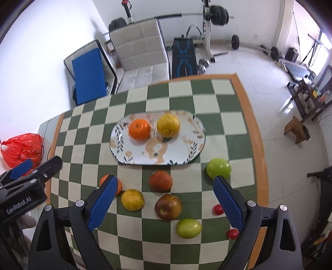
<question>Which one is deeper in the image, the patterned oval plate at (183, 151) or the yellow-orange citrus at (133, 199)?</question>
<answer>It's the patterned oval plate.</answer>
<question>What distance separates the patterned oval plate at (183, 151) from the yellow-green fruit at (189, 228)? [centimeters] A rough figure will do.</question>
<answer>19 cm or so.</answer>
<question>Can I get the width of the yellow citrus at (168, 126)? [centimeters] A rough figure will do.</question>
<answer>6 cm, roughly.</answer>
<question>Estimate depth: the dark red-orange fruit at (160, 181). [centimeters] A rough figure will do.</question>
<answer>It's roughly 27 cm from the lens.</answer>
